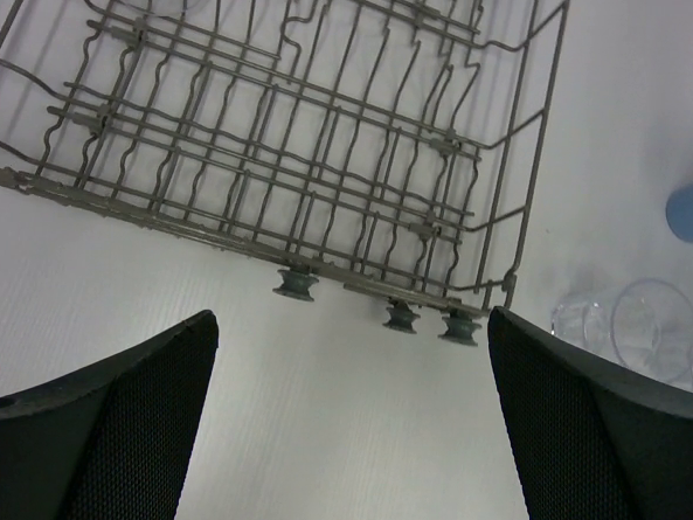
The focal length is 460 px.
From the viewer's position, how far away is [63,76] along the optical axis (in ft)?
1.227

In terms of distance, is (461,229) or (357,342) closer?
(357,342)

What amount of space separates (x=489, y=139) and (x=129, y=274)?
346mm

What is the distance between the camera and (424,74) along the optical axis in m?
0.439

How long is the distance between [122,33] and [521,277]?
0.411 metres

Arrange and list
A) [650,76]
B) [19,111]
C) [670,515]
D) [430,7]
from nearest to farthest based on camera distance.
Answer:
1. [670,515]
2. [19,111]
3. [430,7]
4. [650,76]

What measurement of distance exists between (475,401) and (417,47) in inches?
13.04

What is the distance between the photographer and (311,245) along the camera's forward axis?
0.392 m

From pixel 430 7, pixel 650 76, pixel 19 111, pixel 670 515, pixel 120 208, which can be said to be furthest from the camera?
pixel 650 76

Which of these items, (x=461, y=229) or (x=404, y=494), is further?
(x=461, y=229)

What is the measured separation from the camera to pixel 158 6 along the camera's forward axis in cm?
39.5

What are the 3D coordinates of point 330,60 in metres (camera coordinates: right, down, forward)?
(-0.015, -0.185, 0.423)

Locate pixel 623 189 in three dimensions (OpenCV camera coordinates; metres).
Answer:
(0.286, -0.072, 0.464)

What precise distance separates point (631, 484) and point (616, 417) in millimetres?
10

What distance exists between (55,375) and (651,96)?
62.9 cm

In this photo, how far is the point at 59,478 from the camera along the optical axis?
2.76 inches

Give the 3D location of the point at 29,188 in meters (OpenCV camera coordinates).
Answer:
(-0.241, -0.054, 0.349)

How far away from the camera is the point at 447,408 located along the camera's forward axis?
1.308 ft

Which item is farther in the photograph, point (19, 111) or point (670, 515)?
point (19, 111)

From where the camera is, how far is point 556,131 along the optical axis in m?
0.459

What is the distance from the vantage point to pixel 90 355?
1.157 feet

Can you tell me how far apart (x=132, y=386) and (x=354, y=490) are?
331 millimetres

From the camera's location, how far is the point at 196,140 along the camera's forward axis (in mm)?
384
